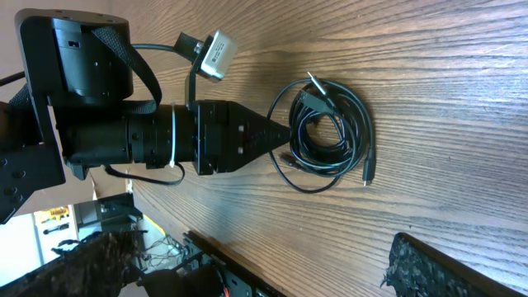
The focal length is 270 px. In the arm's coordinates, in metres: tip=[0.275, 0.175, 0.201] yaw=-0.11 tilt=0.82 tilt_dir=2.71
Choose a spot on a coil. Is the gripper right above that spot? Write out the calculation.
Coil: pixel (309, 135)
Spot straight below the gripper: (428, 155)
Gap right in the image ≈ -0.132 m
Gap up in the image ≈ 0.003 m
Image right, in the arm's axes = (cos(yaw), sin(yaw)) = (cos(-0.11), sin(-0.11)) = (0.994, -0.110)
Image up, in the arm's axes = (-sin(yaw), cos(yaw)) = (0.110, 0.994)
Move = gap right × image right + gap up × image up = -0.132 × (0.994, -0.110) + 0.003 × (0.110, 0.994) = (-0.131, 0.018) m
New position = tip + move = (0.275, 0.175) + (-0.131, 0.018) = (0.144, 0.193) m
Distance to move = √((-0.131)² + 0.018²) = 0.132 m
Lined up (within 0.02 m)? 0.132 ≥ 0.02, so no
